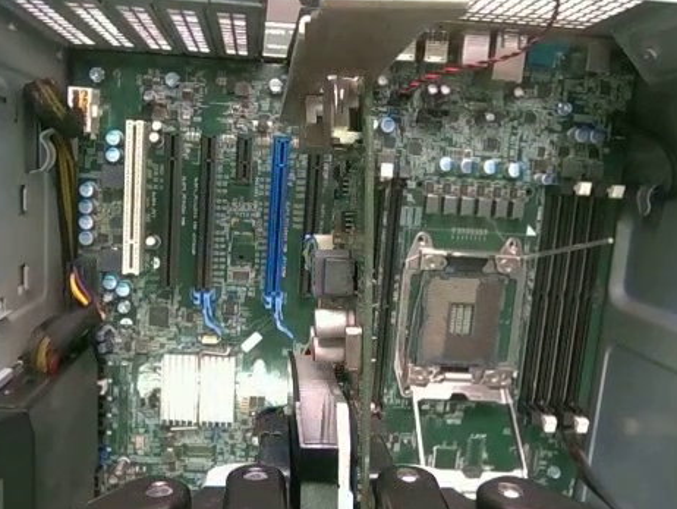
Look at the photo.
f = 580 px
The motherboard seen at [245, 301] lies at roughly 0.341 metres from the camera.
The surface at [30, 6] lies at roughly 0.225 metres from the camera.
The surface at [516, 257] lies at roughly 0.358 metres from the camera.
